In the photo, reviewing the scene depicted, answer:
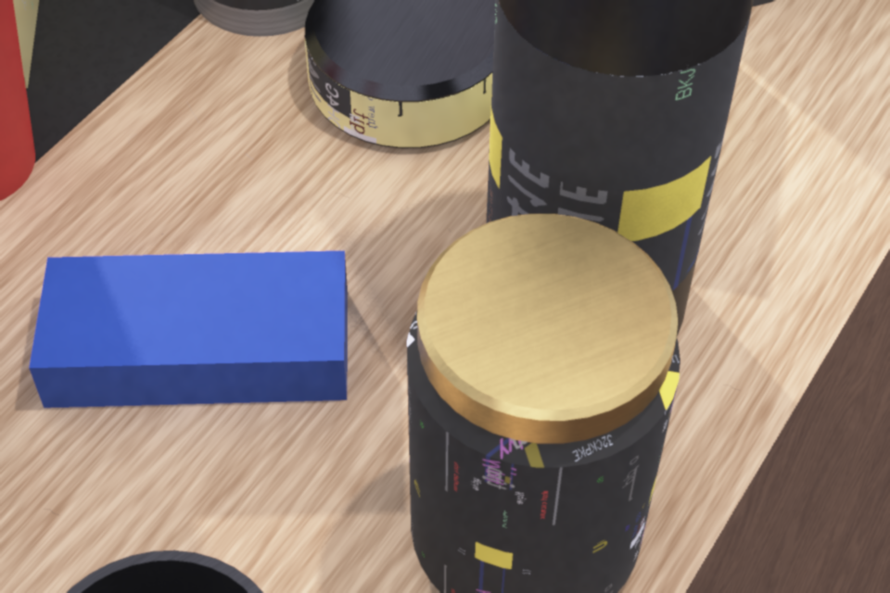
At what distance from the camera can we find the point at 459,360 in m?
0.39

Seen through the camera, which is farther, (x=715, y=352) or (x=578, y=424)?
(x=715, y=352)

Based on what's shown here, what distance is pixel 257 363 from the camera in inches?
20.24

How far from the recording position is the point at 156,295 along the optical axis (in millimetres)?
531

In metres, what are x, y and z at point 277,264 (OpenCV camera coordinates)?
(-0.060, -0.012, 0.540)

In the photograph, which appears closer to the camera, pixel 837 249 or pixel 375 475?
pixel 375 475

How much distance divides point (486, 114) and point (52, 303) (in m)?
0.19

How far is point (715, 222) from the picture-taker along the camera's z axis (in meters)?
0.59

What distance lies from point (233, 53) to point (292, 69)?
2.8 cm

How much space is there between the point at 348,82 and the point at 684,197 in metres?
0.17

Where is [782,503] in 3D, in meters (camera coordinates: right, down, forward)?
(0.339, 0.208, 1.498)

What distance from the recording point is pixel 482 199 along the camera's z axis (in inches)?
23.35

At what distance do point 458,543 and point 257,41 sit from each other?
28.8 centimetres

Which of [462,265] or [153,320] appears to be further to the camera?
[153,320]

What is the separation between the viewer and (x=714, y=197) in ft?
1.95

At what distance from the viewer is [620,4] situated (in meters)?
0.40

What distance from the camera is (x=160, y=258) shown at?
542mm
